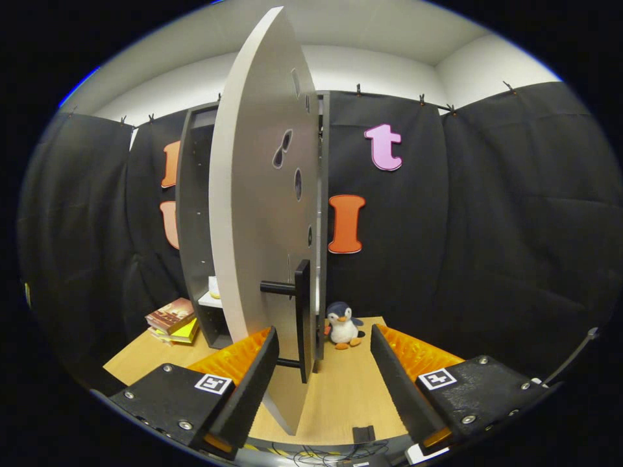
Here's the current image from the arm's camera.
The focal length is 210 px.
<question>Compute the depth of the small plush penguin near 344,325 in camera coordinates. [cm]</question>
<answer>71.7 centimetres</answer>
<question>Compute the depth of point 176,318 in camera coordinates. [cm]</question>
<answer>64.7 centimetres</answer>
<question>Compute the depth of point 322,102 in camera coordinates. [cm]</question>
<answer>40.6 centimetres</answer>
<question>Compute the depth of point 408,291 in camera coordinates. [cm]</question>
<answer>97.8 centimetres</answer>
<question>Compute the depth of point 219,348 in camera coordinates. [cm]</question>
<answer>52.0 centimetres</answer>
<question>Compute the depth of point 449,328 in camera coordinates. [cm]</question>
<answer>85.2 centimetres</answer>
